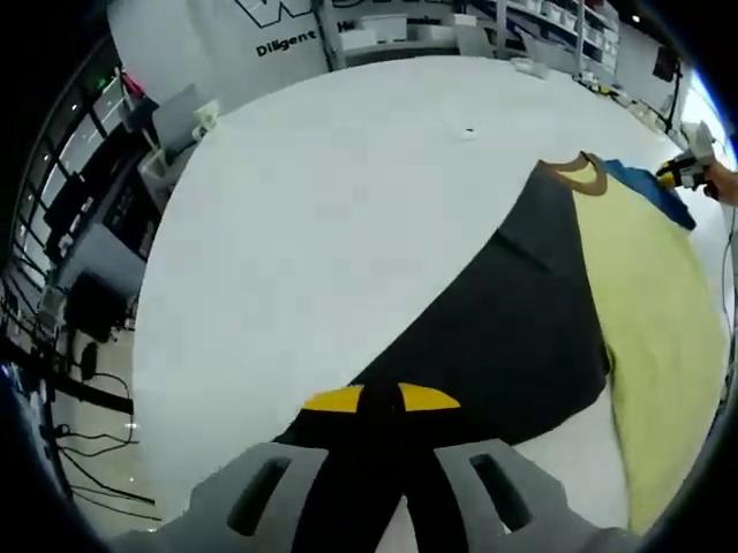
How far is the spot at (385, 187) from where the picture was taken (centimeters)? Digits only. 22.2
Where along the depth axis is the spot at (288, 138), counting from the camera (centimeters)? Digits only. 31.9
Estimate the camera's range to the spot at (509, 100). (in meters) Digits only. 0.329
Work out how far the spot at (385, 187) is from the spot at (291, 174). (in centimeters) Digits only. 12.1
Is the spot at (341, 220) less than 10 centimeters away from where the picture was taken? no
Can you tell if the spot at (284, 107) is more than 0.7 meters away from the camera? no
